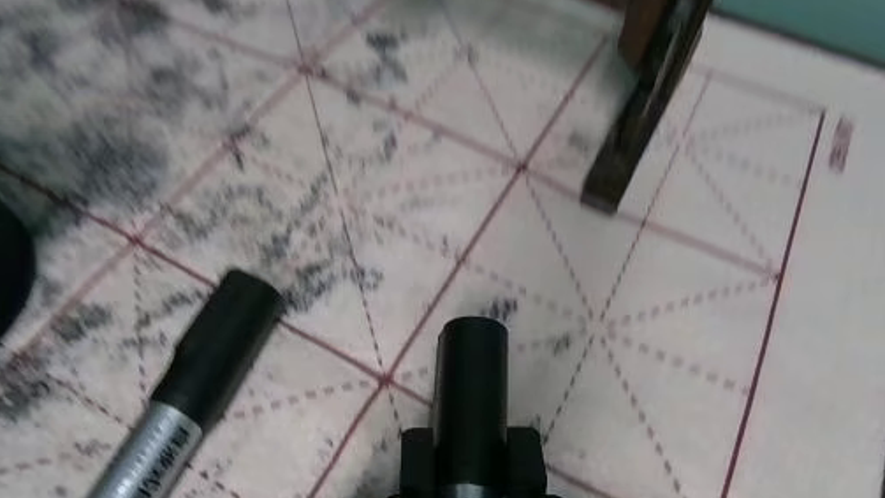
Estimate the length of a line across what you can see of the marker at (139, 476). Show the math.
True size ≈ 1.7 cm
Edge pixels: (112, 459), (167, 494)
Apparent size = √((167 - 112)² + (494 - 459)²) = 65 px
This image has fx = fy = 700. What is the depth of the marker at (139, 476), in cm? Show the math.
Distance from the camera = focal length × true size / apparent size = 700 × 1.7 / 65 = 18.3 cm
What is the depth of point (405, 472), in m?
0.152
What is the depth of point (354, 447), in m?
0.197
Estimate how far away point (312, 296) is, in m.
0.227
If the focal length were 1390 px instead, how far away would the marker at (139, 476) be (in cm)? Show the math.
Distance from the camera = focal length × true size / apparent size = 1390 × 1.7 / 65 = 36.4 cm
